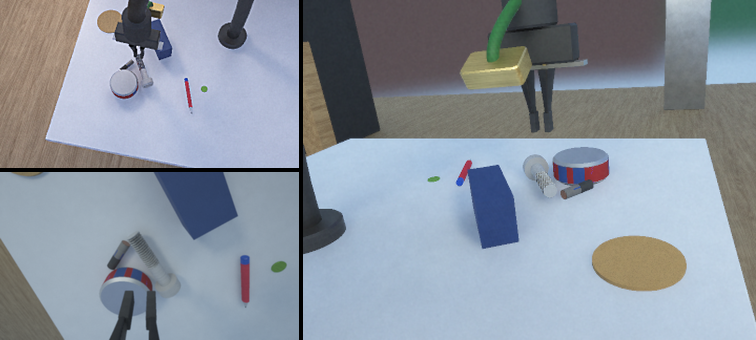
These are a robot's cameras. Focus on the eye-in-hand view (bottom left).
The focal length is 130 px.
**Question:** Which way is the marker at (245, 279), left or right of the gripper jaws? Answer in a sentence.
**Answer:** Relative to the end effector, the marker at (245, 279) falls on the right.

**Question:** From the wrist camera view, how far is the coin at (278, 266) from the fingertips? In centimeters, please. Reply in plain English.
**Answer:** Straight-line range from the fingertips to the coin at (278, 266): 22.5 cm.

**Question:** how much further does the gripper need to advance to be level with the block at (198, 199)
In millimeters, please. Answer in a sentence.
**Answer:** Moving straight along its axis, the tool tip reaches the level of the block at (198, 199) after 35 mm.

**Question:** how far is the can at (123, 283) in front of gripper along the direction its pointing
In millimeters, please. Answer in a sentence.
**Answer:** The remaining forward travel before the fingers are even with the can at (123, 283) is 57 mm.

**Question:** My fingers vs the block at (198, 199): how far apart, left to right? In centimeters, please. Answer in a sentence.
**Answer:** The lateral move that lines the hand up with the block at (198, 199) is 5.0 cm right.

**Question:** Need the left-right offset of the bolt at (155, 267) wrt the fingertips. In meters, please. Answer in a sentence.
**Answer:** With respect to the gripper tips, the lateral displacement of the bolt at (155, 267) is 0.015 m right.

